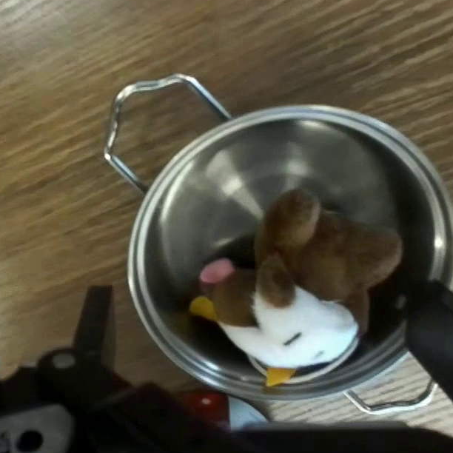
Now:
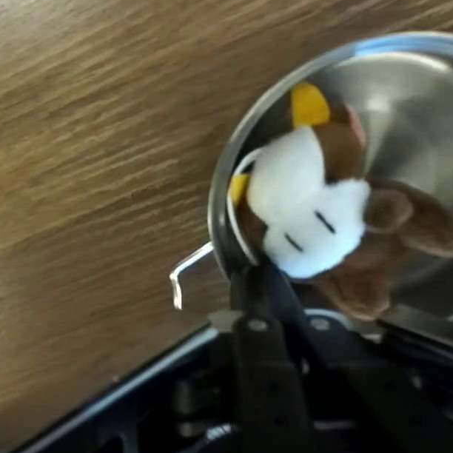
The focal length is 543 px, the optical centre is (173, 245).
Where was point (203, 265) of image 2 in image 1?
hidden
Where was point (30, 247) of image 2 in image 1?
[87, 284]
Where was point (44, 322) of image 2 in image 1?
hidden
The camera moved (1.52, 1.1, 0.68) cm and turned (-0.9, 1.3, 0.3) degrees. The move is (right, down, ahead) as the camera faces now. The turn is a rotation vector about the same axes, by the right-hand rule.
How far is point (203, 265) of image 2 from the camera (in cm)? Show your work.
Match in image 1: hidden, so can't triangulate
Estimated depth ≈ 20.2 cm
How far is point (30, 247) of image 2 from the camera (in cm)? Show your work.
Match in image 1: (87, 284)
Lens distortion: small
With the camera's turn undone = (87, 284) rotated by (0.9, -1.3, -0.3) degrees = (75, 276)
Disparity in x = 75 − 30 = 45 px
Pixels from centre = 75 − 173 = -98 px
Depth = (focal length × move right − pixels from centre × move ahead) / disparity = (543 × 1.52 − (-98) × 0.68) / 45 = (825.36 − (-66.64)) / 45 = 892 / 45 = 19.8 cm
